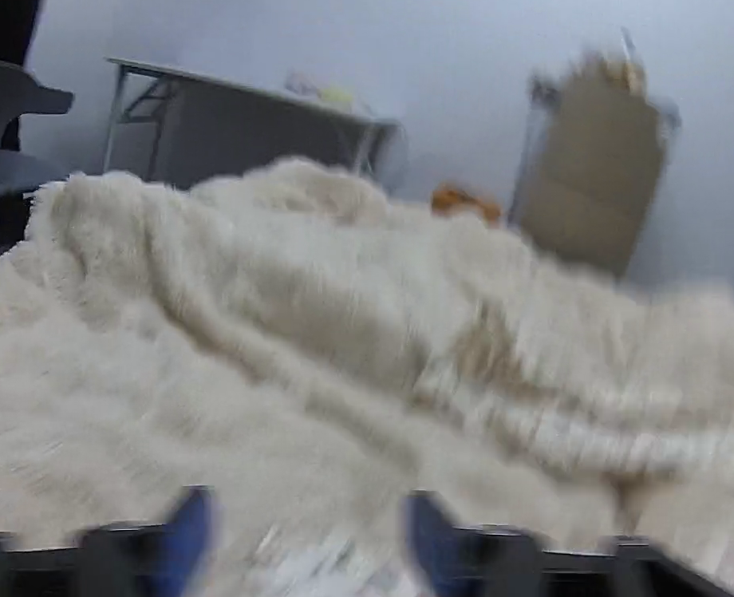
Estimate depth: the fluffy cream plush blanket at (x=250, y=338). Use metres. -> The camera is separated from the fluffy cream plush blanket at (x=250, y=338) by 0.591 metres.
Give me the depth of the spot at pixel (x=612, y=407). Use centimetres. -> From where the picture was taken, the spot at pixel (x=612, y=407) is about 62.4 centimetres away.
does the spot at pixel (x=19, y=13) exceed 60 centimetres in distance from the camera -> Yes.
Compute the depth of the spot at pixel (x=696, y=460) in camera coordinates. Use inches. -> The spot at pixel (x=696, y=460) lies at roughly 19.1 inches from the camera.
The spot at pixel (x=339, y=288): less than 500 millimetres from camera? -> No.
